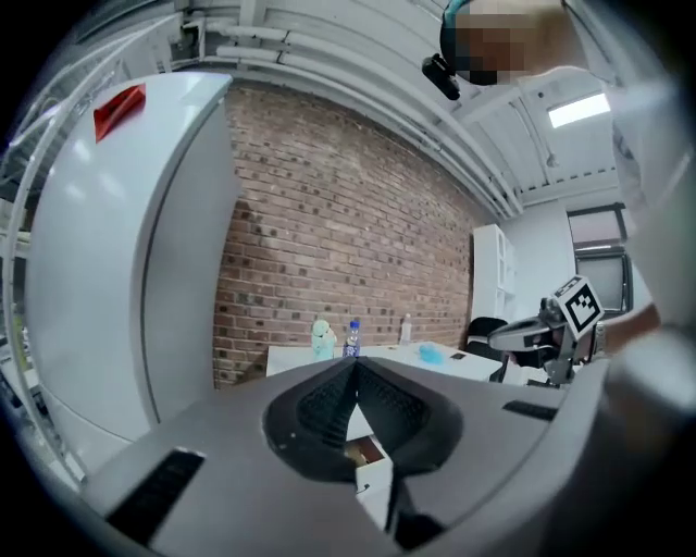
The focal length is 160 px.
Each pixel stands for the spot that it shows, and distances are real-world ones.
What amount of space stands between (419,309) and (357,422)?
98.5 cm

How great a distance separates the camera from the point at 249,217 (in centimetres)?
72.5

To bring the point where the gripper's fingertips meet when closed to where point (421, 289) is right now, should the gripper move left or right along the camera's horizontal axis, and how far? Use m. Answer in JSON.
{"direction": "right", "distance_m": 0.546}

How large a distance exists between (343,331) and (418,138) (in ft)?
5.91

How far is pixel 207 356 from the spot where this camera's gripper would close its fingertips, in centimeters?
78.1

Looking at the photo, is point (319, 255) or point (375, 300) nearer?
point (319, 255)

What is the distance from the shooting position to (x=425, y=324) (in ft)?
4.00

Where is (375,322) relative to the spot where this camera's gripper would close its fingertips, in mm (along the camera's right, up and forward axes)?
(161, -235, 907)

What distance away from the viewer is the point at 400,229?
3.702ft

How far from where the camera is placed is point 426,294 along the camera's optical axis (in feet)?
4.02

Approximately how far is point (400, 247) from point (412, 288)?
0.32 metres

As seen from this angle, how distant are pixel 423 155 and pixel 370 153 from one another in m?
0.70

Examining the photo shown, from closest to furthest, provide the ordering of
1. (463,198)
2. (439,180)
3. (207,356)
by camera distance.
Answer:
(207,356) < (439,180) < (463,198)

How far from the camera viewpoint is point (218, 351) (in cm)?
64.1

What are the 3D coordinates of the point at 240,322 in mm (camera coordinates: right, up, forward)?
(-527, -220, 700)

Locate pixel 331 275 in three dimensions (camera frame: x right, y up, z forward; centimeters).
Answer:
(-10.0, 0.9, 90.2)

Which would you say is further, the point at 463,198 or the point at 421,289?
the point at 463,198

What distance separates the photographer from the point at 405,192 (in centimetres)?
116.8

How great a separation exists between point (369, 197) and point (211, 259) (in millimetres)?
950

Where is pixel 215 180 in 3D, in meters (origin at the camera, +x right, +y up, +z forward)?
(-0.413, 0.303, 0.380)

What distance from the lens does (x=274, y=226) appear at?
779 millimetres

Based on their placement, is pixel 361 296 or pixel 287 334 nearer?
pixel 287 334

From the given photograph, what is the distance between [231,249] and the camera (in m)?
0.69

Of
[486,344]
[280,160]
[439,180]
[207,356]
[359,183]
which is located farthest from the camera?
[439,180]

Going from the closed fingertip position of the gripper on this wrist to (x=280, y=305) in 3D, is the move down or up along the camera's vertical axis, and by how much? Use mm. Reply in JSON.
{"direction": "down", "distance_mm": 87}

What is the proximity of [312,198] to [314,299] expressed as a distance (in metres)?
0.57

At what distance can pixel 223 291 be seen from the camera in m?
0.67
